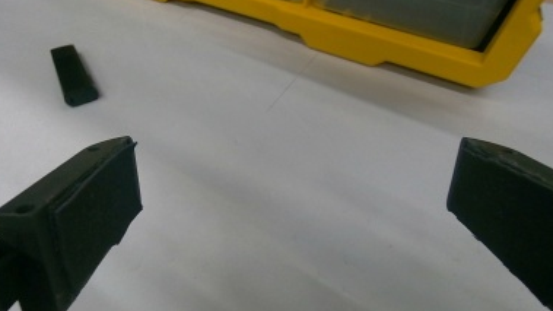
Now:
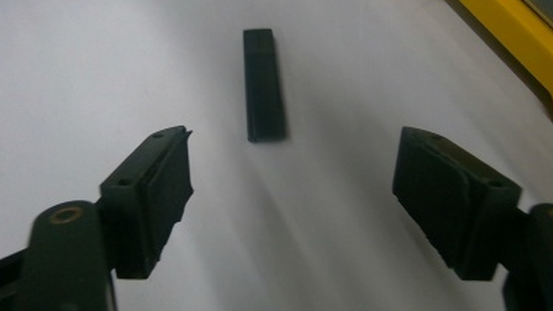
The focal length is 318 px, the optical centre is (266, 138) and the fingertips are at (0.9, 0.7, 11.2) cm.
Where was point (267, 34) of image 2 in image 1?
[70, 48]
